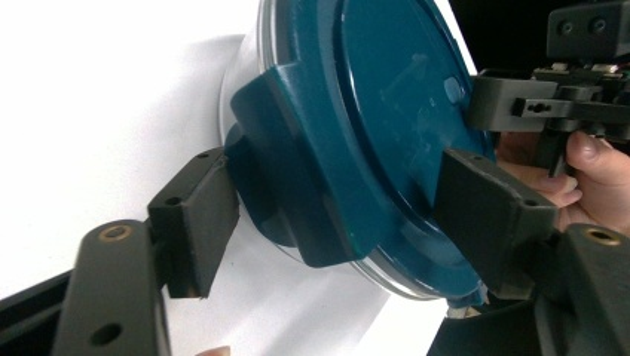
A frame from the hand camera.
Prompt: How far away from the viewer does the surface at column 121, row 54 sit? No need to be exact.
Response: 12 cm.

Prompt: So which is further, the surface at column 326, row 295 or the surface at column 384, row 138?
Response: The surface at column 326, row 295.

Prompt: If you stretched a string from the surface at column 384, row 138 straight to the surface at column 326, row 295, how long would it be? No need to be exact.
Response: 9 cm.

Prompt: Compute the depth of the surface at column 520, row 116 in camera coordinates. No need to be exact.
Response: 15 cm.

